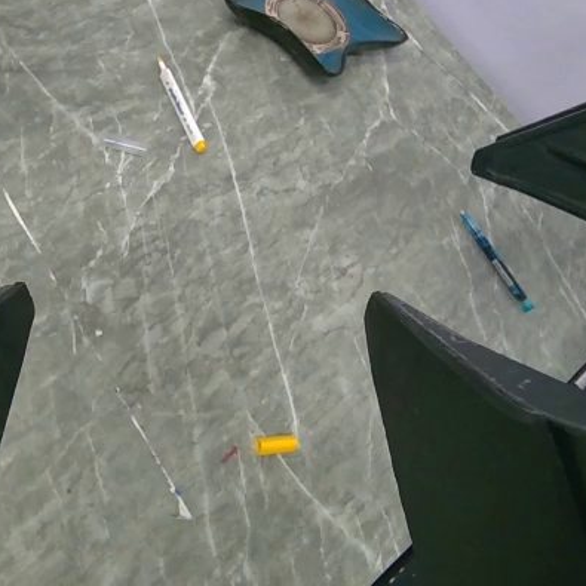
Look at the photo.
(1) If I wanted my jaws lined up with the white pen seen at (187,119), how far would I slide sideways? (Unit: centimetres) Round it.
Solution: 3 cm to the left
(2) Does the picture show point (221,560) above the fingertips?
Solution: no
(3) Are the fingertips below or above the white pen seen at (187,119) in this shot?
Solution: below
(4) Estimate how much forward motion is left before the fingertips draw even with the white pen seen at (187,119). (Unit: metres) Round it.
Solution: approx. 0.35 m
